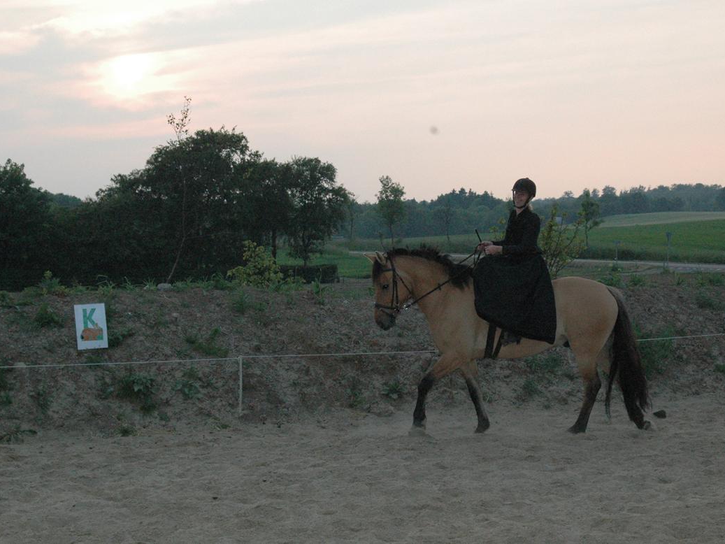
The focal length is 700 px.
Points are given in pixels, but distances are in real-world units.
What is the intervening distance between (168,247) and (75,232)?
437cm

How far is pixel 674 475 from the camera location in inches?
267

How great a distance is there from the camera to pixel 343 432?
910cm

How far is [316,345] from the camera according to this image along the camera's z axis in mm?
11074

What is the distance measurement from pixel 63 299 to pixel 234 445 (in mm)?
4422

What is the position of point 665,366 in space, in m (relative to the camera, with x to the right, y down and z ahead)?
(5.09, 1.58, 11.63)

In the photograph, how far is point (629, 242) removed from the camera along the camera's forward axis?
7254cm

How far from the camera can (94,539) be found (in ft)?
17.6

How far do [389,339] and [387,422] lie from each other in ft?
6.91

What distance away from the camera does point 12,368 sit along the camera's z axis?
9.44 meters

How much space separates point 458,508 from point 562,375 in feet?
19.0

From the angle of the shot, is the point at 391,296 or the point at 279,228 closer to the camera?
the point at 391,296

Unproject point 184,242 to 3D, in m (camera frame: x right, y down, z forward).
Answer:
(-8.23, -1.38, 32.37)

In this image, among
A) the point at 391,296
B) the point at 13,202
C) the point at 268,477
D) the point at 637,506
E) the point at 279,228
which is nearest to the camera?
the point at 637,506

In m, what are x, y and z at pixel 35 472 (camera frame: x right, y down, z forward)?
(-3.39, 2.07, 7.25)

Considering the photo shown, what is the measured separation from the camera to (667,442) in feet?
26.5

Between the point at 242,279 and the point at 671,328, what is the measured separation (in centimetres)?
1152

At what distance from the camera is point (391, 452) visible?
7.81 meters

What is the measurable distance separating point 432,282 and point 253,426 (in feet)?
10.4

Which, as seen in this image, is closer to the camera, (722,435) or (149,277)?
(722,435)

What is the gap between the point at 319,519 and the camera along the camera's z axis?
572 centimetres

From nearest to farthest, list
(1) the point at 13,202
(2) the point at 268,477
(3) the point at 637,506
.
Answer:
(3) the point at 637,506 < (2) the point at 268,477 < (1) the point at 13,202

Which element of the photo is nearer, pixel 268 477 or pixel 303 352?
pixel 268 477
